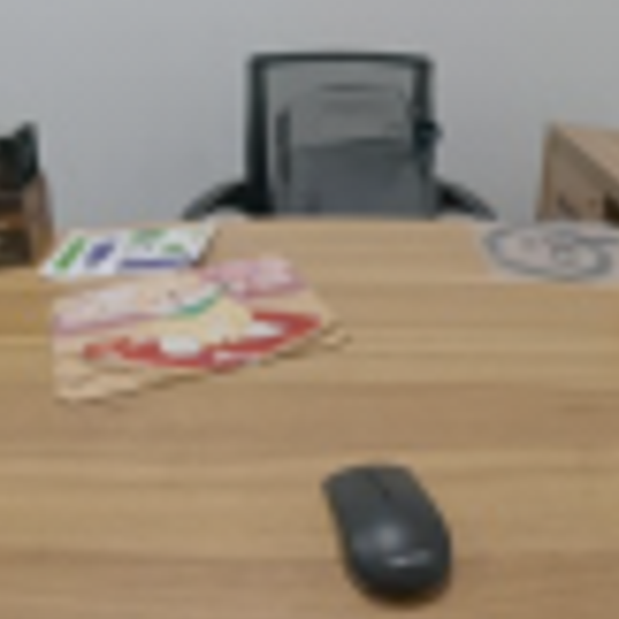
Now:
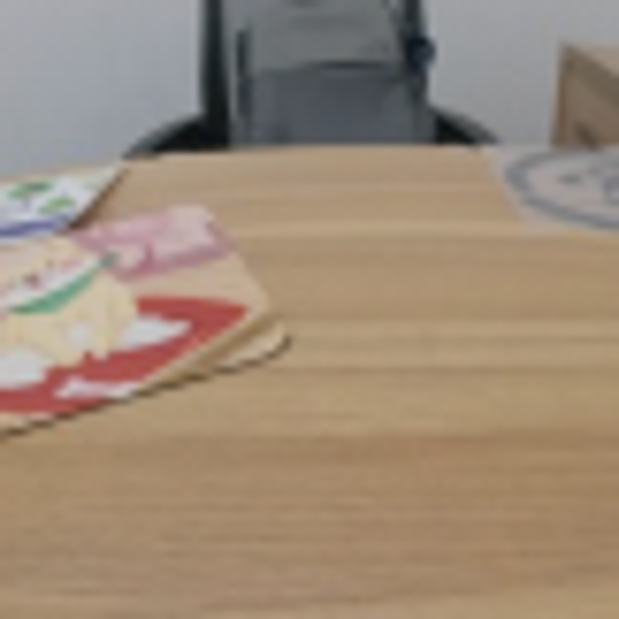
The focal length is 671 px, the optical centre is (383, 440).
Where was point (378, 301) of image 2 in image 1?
[398, 319]
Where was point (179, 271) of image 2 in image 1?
[274, 296]
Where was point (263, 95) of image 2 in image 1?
[301, 167]
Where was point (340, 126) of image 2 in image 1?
[361, 195]
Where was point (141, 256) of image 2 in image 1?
[245, 285]
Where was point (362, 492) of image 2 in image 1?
[391, 407]
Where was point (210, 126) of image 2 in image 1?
[254, 189]
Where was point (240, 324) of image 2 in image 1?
[318, 327]
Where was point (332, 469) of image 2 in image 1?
[375, 397]
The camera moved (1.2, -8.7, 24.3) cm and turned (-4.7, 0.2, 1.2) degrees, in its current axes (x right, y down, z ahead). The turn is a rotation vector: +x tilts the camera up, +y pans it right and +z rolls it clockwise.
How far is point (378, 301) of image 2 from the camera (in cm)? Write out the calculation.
Match in image 1: (398, 319)
Lens distortion: small
With the camera's turn undone = (398, 319) rotated by (4.7, -0.2, -1.2) degrees = (393, 261)
Disparity in y = 261 - 301 = -40 px
Pixels from centre = 261 - 440 = -179 px
Depth = (focal length * move down - pixels from centre * move ahead) / disparity = (671 * (-8.7) - (-179) * 24.3) / (-40) = (-5837.7 - (-4349.7)) / (-40) = -1488 / (-40) = 37.2 cm
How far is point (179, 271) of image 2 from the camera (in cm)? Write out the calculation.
Match in image 1: (274, 296)
Lens distortion: too large to triangulate
Depth ~ 38.4 cm
